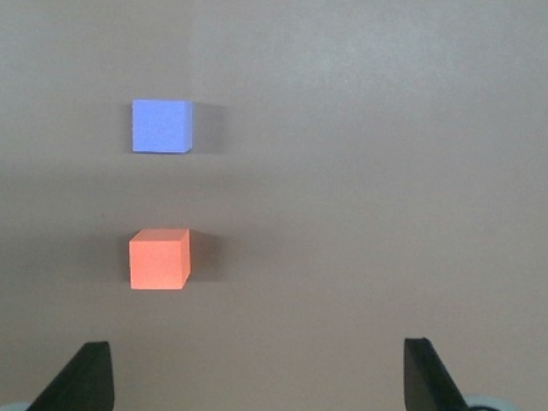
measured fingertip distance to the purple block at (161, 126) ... 17.7 inches.
